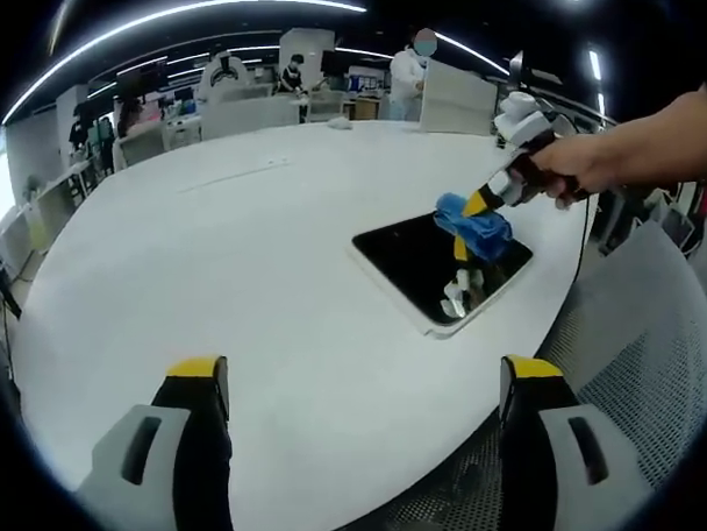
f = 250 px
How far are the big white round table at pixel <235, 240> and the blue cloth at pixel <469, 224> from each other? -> 12.8 inches.
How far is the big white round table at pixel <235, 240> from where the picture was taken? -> 12.3 inches.
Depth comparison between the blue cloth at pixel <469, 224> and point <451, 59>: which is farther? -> Point <451, 59>.
